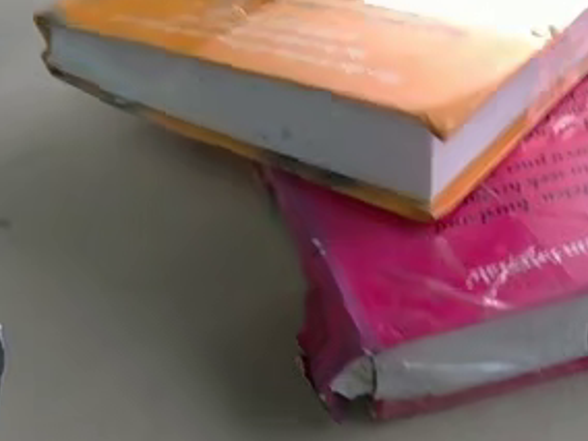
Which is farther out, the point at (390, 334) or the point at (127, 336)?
point at (127, 336)
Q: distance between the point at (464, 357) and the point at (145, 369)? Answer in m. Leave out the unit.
0.078
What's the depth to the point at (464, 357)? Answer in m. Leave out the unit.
0.189
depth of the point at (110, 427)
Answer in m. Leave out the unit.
0.190
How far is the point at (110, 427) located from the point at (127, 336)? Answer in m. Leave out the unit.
0.030
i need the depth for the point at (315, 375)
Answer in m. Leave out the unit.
0.189
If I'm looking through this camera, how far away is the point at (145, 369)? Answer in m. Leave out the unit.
0.204
